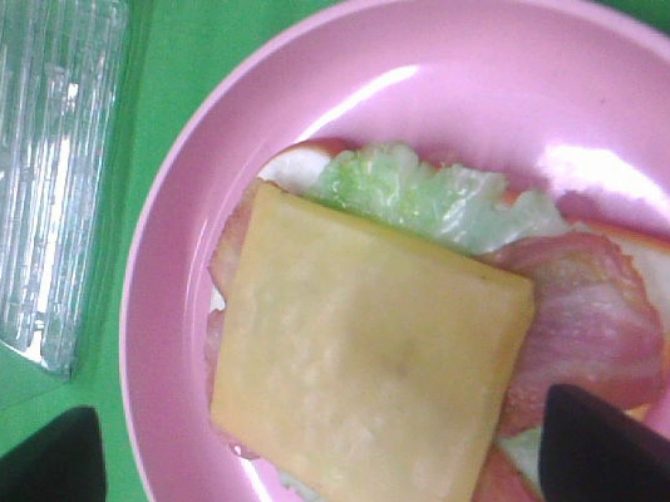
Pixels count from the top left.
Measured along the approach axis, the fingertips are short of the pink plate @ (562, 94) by 6.0 cm.
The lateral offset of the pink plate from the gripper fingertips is 6.4 cm to the right.
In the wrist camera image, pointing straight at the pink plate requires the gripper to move up.
